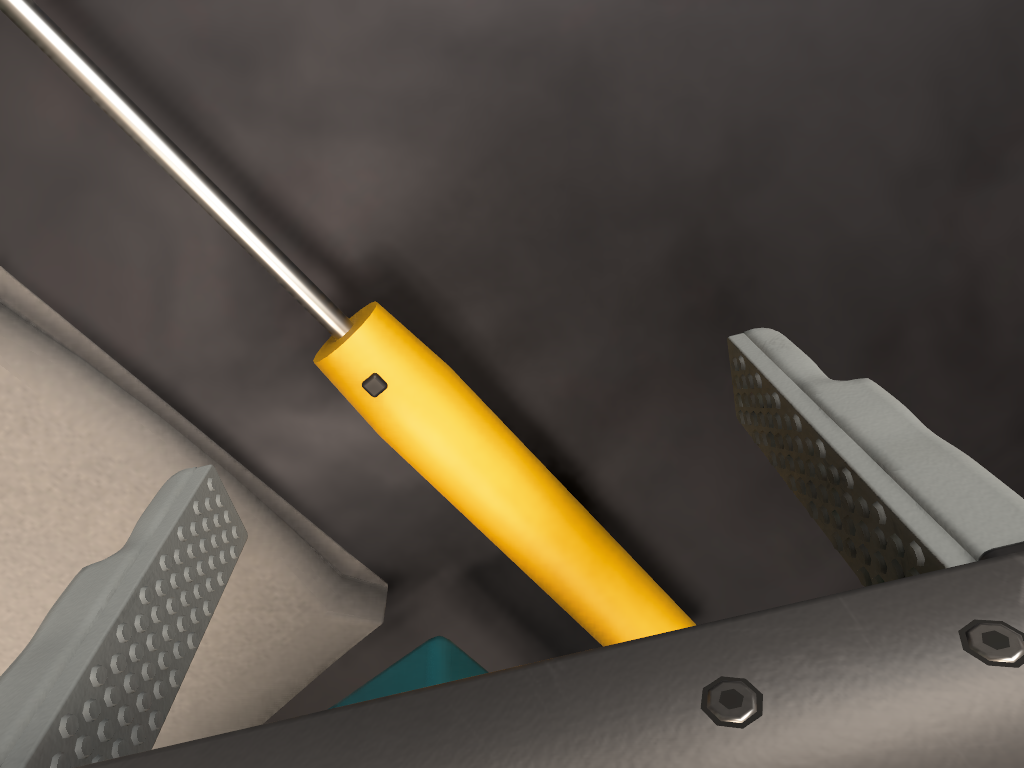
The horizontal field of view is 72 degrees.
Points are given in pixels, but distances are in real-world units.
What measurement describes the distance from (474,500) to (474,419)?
22 millimetres

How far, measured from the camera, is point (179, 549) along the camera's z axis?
129mm

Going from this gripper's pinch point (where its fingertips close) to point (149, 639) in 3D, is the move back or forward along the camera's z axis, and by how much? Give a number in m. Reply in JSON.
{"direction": "back", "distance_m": 0.038}

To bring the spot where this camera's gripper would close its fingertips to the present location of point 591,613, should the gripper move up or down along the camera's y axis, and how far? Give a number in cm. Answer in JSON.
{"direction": "down", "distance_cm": 5.5}

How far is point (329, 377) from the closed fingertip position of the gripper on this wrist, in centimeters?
4.7

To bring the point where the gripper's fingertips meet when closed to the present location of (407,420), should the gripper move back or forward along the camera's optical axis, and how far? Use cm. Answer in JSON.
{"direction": "forward", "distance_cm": 2.3}

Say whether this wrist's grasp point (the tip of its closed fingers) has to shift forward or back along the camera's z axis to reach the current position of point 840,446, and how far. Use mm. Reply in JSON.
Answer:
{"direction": "back", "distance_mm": 49}

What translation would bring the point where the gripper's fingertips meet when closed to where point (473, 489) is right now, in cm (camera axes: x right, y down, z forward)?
(-0.3, 1.6, 3.3)

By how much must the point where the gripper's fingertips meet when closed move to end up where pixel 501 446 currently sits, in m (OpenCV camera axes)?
(0.005, 0.005, 0.035)

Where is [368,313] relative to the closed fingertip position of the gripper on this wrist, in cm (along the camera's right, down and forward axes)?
(-2.8, -2.9, 2.2)

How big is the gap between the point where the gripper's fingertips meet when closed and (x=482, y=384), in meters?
0.050

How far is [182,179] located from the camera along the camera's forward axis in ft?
0.517

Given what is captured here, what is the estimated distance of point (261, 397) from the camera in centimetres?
19.8

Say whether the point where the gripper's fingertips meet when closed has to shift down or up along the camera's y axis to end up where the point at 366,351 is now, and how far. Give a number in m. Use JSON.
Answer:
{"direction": "up", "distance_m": 0.020}

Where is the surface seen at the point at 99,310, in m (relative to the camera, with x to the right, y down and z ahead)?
(-0.108, -0.019, 0.185)

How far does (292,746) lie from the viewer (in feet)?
0.203

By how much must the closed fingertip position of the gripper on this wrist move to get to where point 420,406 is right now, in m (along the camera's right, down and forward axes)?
(-0.015, -0.006, 0.023)

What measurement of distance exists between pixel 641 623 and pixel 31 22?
209 mm

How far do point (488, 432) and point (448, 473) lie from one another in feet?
0.049

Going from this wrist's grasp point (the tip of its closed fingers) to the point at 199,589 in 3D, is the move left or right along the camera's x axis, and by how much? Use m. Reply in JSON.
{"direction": "left", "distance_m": 0.051}
